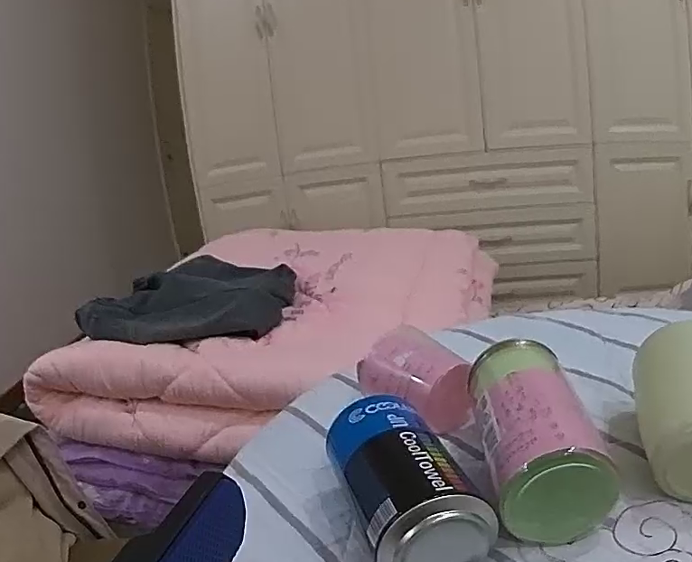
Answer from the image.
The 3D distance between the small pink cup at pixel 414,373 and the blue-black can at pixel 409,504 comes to 0.15 meters.
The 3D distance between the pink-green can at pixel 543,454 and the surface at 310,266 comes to 1.16 meters.
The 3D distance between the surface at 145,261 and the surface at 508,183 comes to 2.51 meters.
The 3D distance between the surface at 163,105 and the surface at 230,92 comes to 1.75 meters.
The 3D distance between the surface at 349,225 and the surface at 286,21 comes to 0.84 meters.
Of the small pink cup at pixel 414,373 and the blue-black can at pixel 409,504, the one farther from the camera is the small pink cup.
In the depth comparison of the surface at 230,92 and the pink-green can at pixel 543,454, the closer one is the pink-green can at pixel 543,454.
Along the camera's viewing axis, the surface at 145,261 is 3.55 meters out.
